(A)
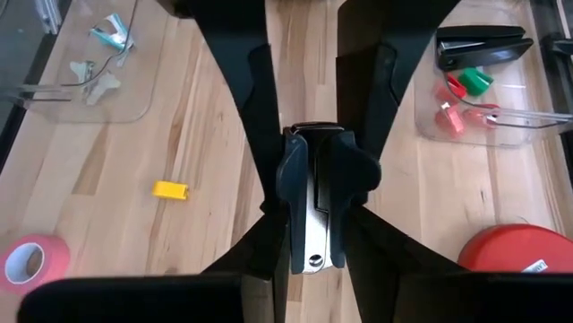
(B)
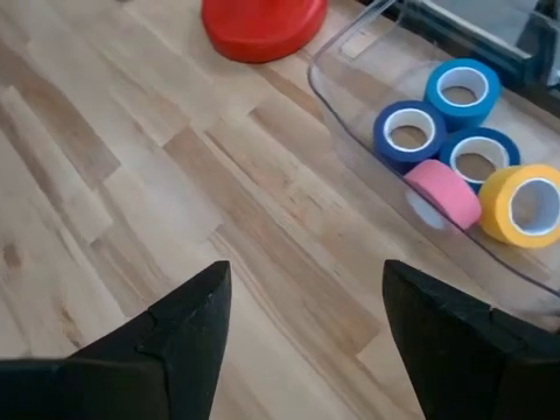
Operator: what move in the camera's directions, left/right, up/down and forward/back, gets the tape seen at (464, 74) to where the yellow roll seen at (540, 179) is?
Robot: 1.9 centimetres right, 10.1 centimetres down and 7.1 centimetres back
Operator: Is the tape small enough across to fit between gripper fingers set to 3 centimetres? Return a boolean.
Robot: False
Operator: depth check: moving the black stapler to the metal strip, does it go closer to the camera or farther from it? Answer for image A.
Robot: Closer
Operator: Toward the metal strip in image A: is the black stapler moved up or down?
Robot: Down
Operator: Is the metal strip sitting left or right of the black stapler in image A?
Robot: Left
